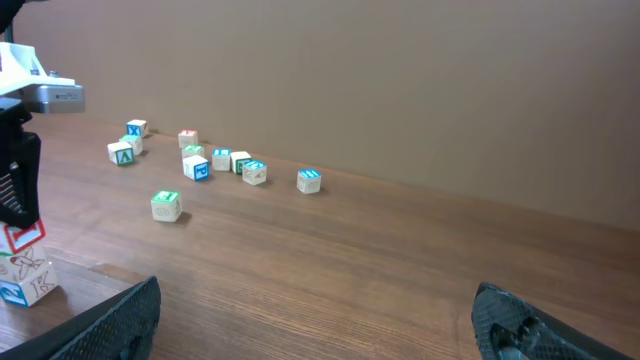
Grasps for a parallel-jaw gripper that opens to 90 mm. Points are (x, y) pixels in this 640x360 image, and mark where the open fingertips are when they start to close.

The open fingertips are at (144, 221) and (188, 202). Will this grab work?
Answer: Yes

